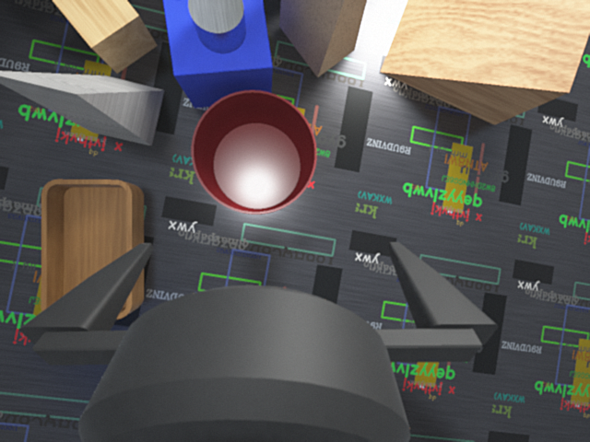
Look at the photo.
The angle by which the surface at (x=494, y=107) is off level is 90 deg.
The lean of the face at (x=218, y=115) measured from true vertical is 3 deg.
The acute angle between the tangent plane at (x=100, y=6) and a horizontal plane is 0 deg.
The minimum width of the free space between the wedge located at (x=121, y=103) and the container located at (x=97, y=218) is 3.8cm.
